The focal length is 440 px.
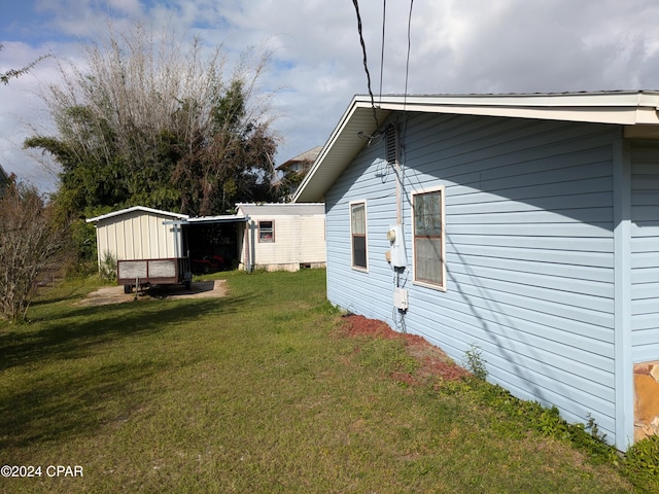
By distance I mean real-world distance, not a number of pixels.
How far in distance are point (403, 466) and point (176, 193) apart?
19.9 metres

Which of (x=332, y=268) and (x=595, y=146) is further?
(x=332, y=268)

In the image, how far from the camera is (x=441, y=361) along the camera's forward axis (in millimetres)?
5586

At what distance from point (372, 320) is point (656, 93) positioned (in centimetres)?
589

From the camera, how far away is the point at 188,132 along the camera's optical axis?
77.0ft

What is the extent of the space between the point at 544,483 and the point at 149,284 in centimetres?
1233

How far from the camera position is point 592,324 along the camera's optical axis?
11.6 ft

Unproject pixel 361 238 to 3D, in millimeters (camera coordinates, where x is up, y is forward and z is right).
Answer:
(172, 8656, 638)

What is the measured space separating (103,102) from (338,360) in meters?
22.7

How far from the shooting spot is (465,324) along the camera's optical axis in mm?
5289

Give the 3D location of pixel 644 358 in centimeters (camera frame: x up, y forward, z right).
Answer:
(-84, 332, 237)

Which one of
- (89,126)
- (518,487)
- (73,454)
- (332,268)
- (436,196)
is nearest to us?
(518,487)

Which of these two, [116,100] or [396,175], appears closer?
[396,175]

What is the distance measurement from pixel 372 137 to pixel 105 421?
5.78 meters

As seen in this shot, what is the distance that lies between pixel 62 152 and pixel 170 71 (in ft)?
24.1

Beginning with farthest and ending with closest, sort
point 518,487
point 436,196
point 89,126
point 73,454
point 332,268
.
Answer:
point 89,126 → point 332,268 → point 436,196 → point 73,454 → point 518,487

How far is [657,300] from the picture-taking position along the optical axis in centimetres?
334

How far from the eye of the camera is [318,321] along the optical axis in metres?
8.77

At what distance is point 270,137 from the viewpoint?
2570 centimetres

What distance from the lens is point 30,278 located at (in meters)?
9.25

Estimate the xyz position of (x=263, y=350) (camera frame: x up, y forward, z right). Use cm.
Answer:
(-160, 682, -103)

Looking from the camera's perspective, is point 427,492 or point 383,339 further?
point 383,339

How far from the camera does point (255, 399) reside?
15.8 ft
